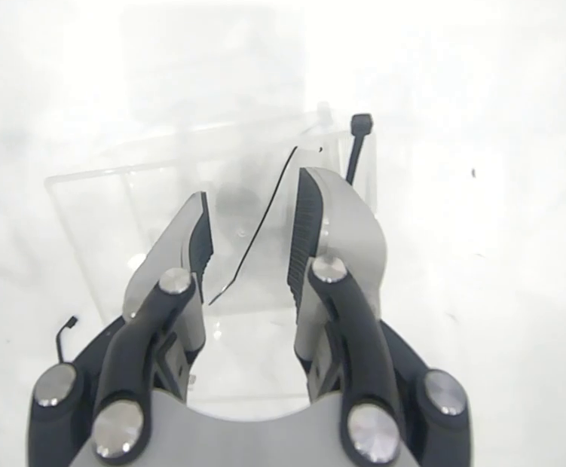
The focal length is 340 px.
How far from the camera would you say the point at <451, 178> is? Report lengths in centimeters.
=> 13.8
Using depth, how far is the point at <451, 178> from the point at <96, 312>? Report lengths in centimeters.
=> 17.3
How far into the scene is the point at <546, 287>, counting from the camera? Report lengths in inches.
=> 6.4
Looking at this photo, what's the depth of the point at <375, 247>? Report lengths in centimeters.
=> 8.0
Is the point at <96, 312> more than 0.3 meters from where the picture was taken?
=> No.
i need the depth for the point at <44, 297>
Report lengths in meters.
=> 0.160
